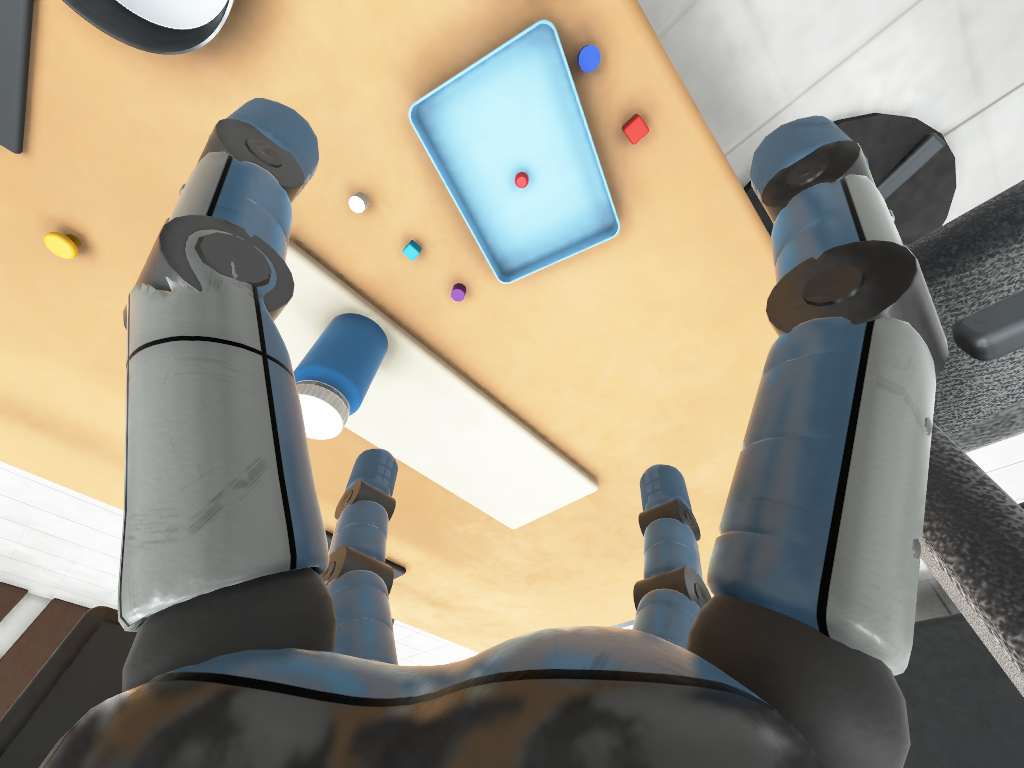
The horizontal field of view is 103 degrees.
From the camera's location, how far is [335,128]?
0.339 meters

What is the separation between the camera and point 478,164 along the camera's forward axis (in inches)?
13.74

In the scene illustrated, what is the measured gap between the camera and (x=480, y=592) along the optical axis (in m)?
0.887

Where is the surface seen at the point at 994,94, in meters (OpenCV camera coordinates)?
(1.056, -0.634, 0.898)

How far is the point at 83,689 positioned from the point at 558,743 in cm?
79.0

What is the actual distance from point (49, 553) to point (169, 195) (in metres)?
3.617

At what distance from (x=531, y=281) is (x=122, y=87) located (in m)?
0.368

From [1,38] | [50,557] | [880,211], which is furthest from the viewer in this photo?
[50,557]

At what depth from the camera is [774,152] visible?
88 millimetres

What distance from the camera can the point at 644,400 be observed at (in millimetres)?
512

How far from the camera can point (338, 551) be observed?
12.9 cm

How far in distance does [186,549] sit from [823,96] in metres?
1.314

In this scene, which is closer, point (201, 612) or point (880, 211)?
point (201, 612)

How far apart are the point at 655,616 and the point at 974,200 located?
1.549 m

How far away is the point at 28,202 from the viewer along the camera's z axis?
15.41 inches

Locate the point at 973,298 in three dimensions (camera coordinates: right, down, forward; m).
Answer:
(0.679, -0.126, 0.604)

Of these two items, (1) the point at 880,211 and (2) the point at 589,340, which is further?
(2) the point at 589,340

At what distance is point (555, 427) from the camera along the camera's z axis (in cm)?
55.1

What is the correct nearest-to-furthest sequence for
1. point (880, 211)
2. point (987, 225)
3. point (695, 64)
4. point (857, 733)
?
point (857, 733), point (880, 211), point (987, 225), point (695, 64)

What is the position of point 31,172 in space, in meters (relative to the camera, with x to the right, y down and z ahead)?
(-0.438, -0.193, 0.374)

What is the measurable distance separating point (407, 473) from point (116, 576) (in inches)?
136.50

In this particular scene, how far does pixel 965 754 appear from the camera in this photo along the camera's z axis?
1.728 metres

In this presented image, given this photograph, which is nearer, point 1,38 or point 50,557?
point 1,38
